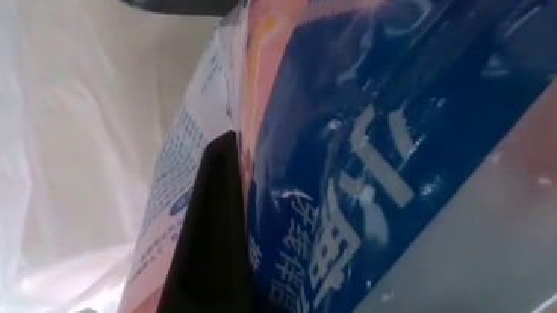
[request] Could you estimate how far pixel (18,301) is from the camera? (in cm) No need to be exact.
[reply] ~21 cm
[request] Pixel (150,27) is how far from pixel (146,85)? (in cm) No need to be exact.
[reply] ~3 cm
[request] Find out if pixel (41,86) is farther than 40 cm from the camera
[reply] no
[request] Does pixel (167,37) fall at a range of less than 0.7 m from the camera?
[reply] yes
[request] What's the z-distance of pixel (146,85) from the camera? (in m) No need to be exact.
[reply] ~0.28 m
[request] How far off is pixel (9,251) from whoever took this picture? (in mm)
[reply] ~207 mm
